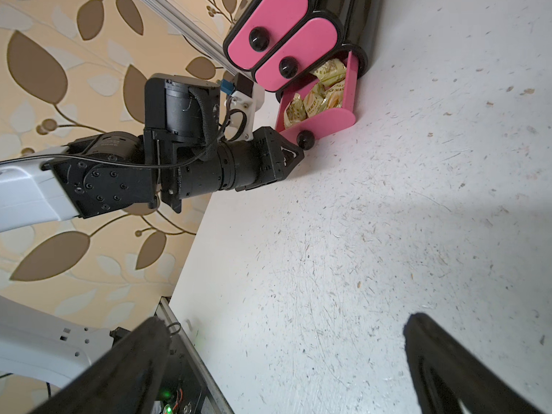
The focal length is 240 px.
Input: In image terms, is the knob at (259, 34) left of the end effector? Write 1 for yes and 0 for no.
Output: 1
Input: How far ahead, along the approach direction, is the knob at (259, 34) from the gripper fingers?
Output: 35.5 centimetres.
Input: in gripper-cam coordinates, is the knob at (259, 34) an up move or a down move?
Output: Up.
